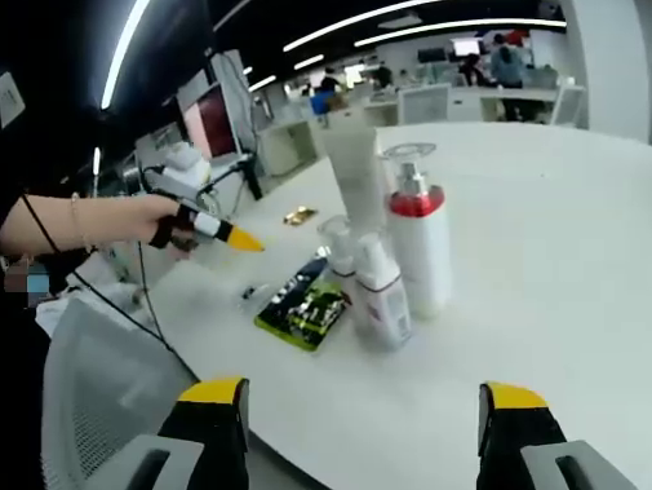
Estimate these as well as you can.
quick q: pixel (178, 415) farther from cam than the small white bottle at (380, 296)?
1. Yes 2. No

2. No

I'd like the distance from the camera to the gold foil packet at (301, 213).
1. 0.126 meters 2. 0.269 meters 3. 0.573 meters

3. 0.573 meters

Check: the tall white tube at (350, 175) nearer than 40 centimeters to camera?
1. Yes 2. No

1. Yes

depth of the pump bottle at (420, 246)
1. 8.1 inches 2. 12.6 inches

1. 8.1 inches

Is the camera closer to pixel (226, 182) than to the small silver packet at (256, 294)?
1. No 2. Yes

1. No

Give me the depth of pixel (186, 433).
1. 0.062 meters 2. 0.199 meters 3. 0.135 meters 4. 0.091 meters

1. 0.062 meters

